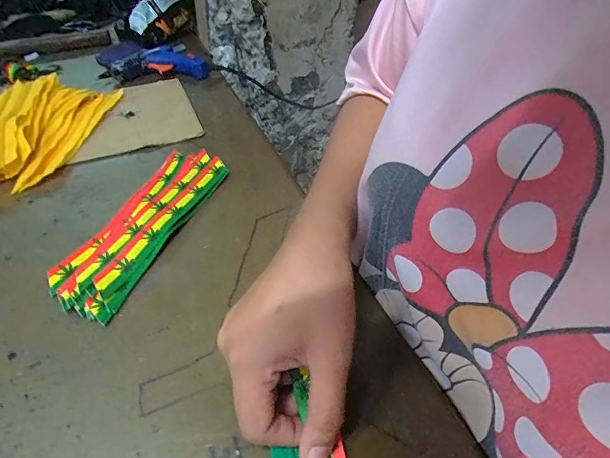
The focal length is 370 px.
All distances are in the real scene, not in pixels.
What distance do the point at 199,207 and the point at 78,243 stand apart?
0.11 m

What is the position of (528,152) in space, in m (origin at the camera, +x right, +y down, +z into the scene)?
(0.090, -0.031, 0.150)

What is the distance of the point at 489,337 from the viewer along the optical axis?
0.18 metres

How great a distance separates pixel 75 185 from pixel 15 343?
170mm

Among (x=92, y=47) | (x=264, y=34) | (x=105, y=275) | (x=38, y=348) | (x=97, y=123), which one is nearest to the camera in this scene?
(x=38, y=348)

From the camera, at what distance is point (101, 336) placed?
9.99 inches

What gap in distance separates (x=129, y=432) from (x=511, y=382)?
8.00 inches

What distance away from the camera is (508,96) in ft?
0.51

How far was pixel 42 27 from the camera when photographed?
69.0cm

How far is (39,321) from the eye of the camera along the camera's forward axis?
261 millimetres

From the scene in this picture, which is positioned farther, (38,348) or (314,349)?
(38,348)

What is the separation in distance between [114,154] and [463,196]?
0.37 m

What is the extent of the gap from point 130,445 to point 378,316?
0.17 meters

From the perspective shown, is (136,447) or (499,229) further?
(136,447)

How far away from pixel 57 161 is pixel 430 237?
0.39 meters

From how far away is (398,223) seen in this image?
20.0 cm

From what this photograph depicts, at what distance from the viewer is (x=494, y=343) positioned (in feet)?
0.57

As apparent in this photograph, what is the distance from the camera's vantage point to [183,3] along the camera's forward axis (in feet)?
2.06

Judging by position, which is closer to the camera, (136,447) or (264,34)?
(136,447)

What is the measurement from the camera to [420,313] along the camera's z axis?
0.22 metres

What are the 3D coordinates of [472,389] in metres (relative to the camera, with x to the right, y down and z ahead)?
(0.093, 0.089, 0.207)

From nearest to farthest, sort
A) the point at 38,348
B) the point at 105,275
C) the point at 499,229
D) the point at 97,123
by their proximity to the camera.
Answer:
the point at 499,229 → the point at 38,348 → the point at 105,275 → the point at 97,123

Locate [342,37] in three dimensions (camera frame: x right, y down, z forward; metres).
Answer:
(0.057, -0.295, 0.575)
